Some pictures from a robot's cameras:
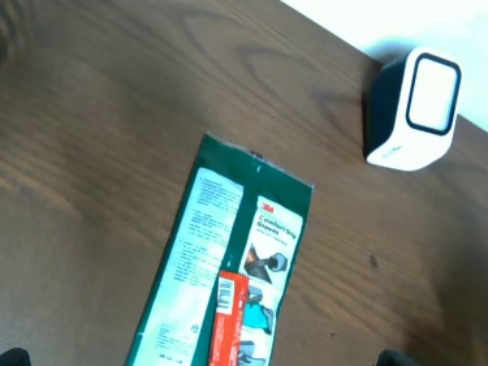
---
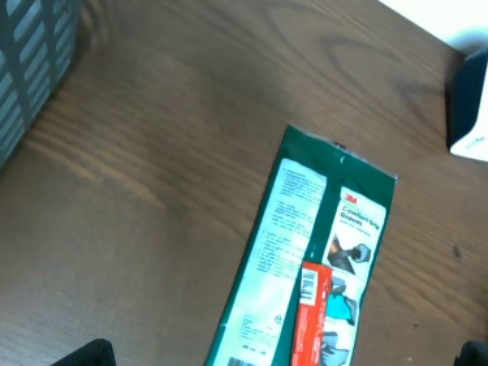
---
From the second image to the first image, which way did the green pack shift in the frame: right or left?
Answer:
Left.
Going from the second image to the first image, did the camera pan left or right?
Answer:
Right.
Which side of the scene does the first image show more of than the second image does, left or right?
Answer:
Right.
